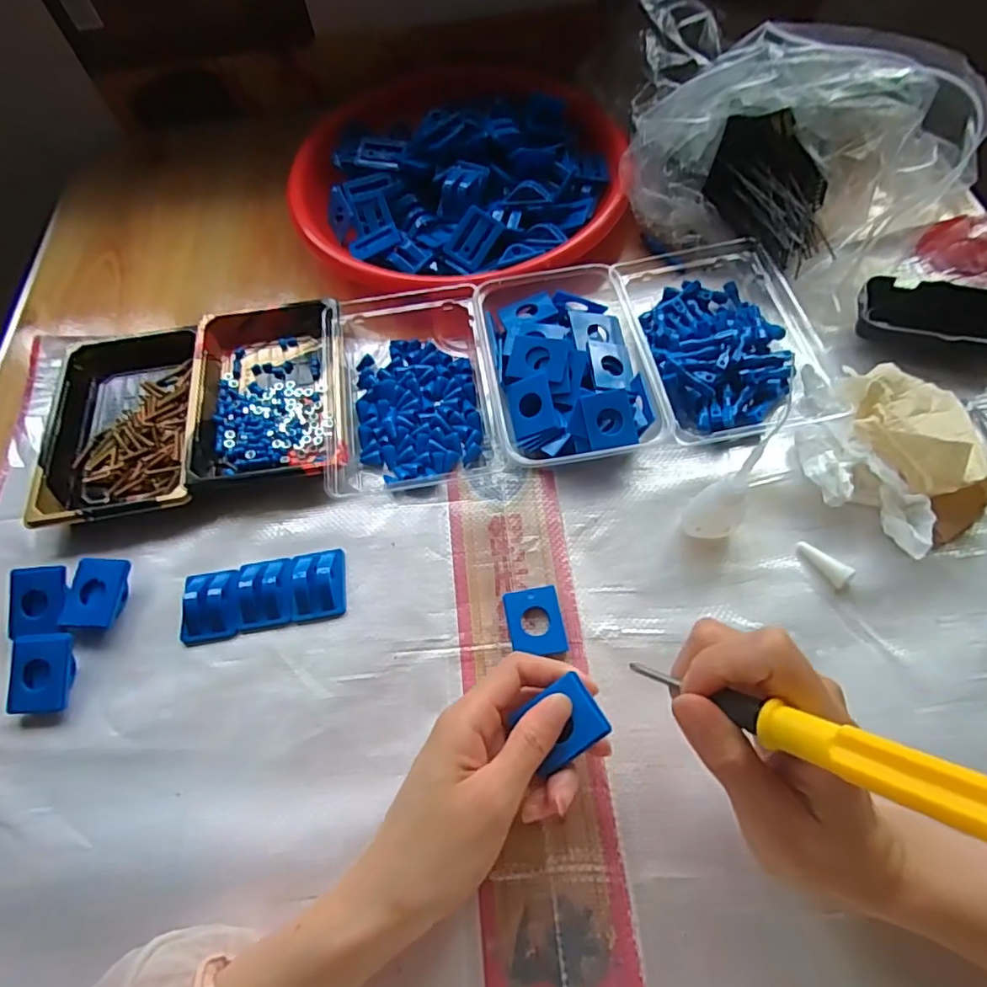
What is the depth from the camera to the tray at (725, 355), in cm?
43.2
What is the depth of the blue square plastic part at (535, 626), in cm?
35.4
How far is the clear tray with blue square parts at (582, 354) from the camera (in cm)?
42.0
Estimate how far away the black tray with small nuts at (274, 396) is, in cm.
43.6
